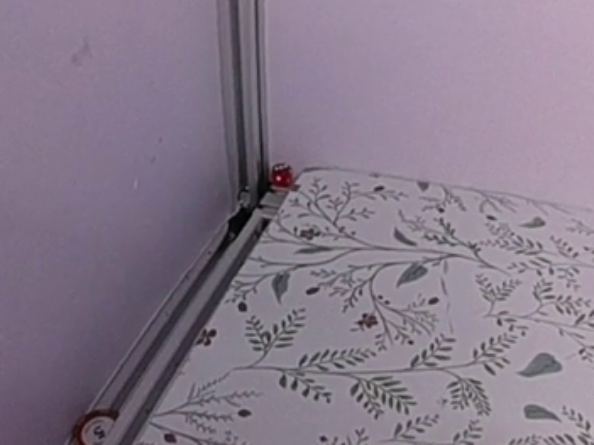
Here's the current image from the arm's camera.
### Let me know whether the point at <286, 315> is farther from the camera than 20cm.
Yes

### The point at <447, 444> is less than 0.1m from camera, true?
No

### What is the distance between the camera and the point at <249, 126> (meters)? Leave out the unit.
0.529

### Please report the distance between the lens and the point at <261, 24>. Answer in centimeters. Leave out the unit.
48.6

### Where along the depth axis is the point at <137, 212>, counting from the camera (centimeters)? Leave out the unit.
39.8

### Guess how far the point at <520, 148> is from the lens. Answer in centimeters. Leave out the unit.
48.0

